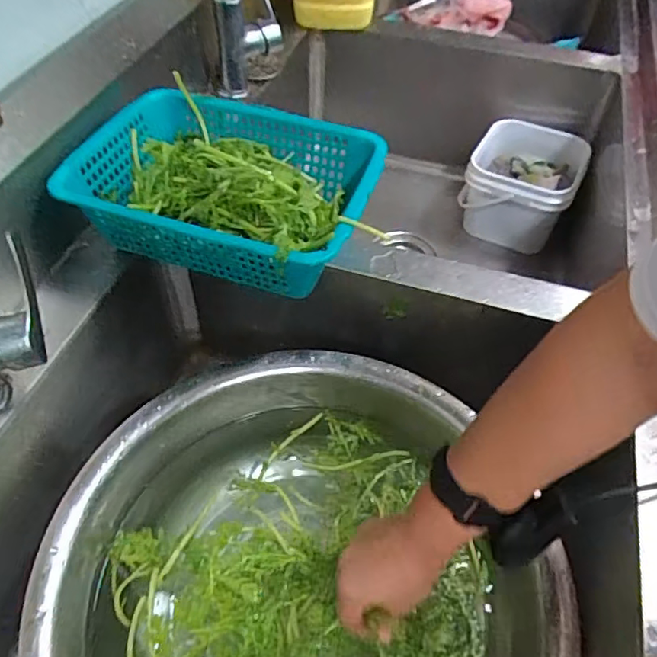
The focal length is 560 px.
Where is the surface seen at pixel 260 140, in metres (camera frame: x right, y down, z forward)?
(-0.080, -0.221, 0.652)

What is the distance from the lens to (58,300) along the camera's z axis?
0.57m

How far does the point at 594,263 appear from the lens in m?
0.93

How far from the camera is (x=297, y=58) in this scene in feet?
3.10

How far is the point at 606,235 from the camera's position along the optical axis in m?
0.92

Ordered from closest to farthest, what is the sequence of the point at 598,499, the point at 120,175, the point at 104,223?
the point at 598,499 → the point at 104,223 → the point at 120,175

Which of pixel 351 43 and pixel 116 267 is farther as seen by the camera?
pixel 351 43

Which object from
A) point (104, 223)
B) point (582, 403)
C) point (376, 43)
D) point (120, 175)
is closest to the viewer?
point (582, 403)

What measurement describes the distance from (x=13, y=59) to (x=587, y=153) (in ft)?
2.82

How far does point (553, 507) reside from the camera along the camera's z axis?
42.5 centimetres

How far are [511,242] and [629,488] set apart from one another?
66.2 cm

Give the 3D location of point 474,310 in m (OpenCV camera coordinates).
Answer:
(0.154, -0.019, 0.586)

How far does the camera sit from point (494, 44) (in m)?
0.98

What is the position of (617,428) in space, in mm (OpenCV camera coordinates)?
(189, 65, 362)

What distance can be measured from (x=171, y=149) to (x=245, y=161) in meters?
0.08

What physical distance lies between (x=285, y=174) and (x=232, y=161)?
2.22 inches

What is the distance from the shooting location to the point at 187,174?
1.811 feet

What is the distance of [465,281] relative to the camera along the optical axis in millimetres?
591

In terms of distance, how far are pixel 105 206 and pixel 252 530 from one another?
356 millimetres

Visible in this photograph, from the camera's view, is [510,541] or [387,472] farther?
[387,472]

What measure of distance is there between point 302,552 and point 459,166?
32.53 inches

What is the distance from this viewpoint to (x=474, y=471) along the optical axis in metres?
0.40

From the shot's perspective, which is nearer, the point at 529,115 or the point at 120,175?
the point at 120,175
